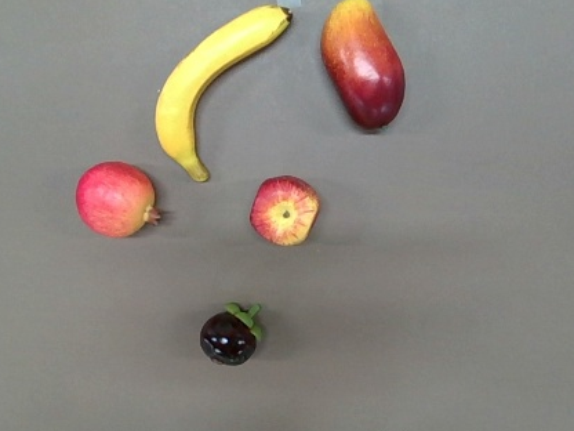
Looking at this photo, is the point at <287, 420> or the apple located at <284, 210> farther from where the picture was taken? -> the point at <287, 420>
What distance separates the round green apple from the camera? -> I'd need a view that shows the round green apple, and this one doesn't.
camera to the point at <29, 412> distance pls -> 637 millimetres
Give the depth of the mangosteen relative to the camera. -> 553 millimetres
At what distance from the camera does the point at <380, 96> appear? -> 502 millimetres
